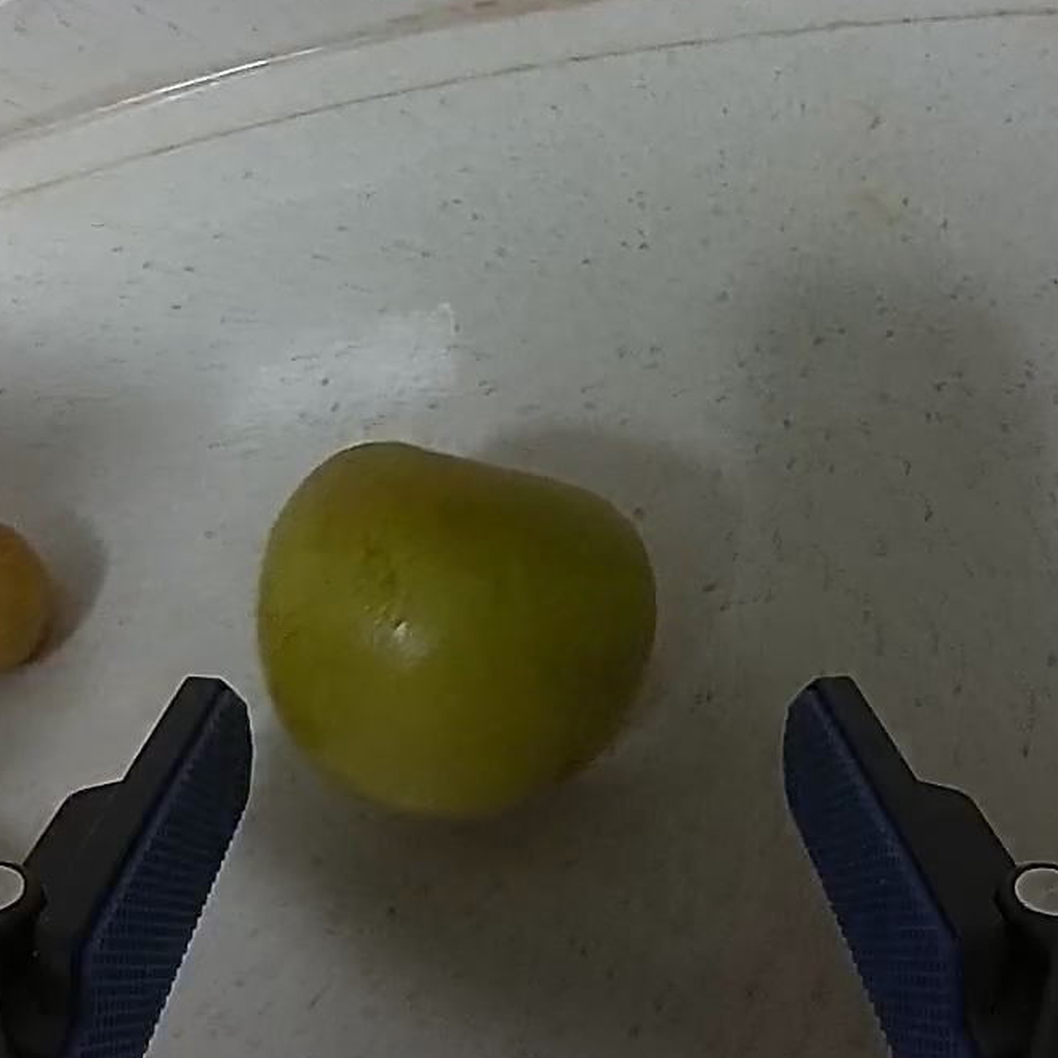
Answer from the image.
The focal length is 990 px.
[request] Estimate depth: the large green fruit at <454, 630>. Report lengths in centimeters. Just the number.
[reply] 10.0
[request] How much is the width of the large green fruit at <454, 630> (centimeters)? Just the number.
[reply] 4.6
